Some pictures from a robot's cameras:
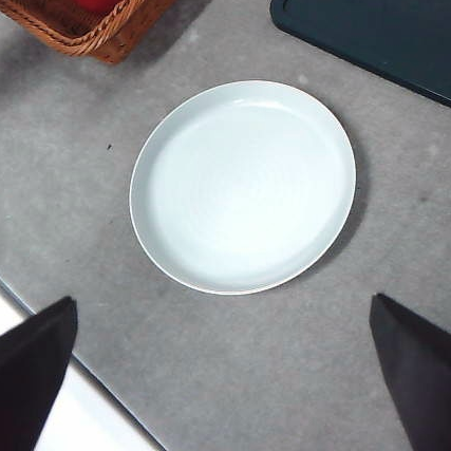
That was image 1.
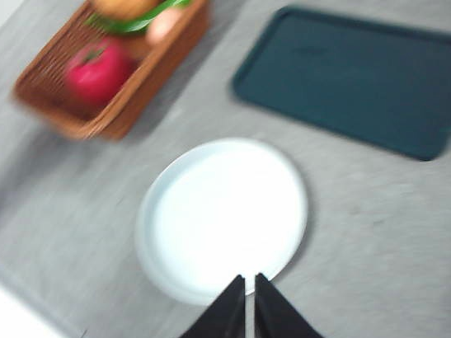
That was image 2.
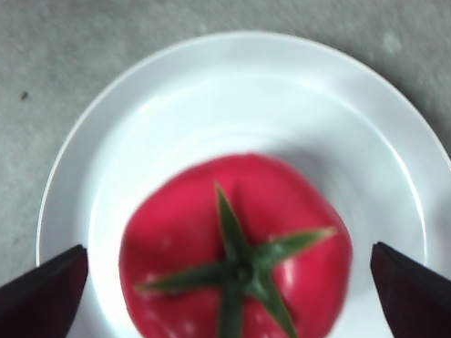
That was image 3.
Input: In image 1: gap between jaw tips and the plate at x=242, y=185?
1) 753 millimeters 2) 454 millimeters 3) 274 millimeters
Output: 3
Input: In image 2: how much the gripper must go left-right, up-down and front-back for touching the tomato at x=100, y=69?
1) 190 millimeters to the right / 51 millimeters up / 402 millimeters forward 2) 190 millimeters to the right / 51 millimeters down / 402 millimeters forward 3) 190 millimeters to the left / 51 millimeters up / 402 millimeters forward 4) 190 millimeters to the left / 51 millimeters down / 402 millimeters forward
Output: 3
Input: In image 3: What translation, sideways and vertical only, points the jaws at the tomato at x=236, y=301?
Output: 1 millimeter to the right / 13 millimeters down
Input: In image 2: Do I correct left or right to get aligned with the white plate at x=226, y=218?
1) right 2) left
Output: 2
